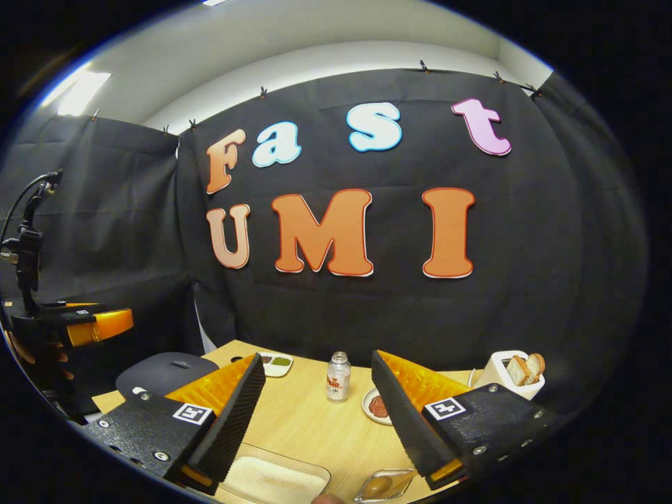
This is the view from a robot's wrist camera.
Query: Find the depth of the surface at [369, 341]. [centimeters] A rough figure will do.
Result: The camera is 72 cm from the surface at [369, 341].
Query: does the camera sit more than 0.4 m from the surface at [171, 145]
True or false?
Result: true
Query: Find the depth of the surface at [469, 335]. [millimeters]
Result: 601 mm.
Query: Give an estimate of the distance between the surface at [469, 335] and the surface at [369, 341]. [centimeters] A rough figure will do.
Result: It comes to 35 cm.
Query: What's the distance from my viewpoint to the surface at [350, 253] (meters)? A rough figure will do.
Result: It's about 0.72 m away.
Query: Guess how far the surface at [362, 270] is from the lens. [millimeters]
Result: Approximately 708 mm.
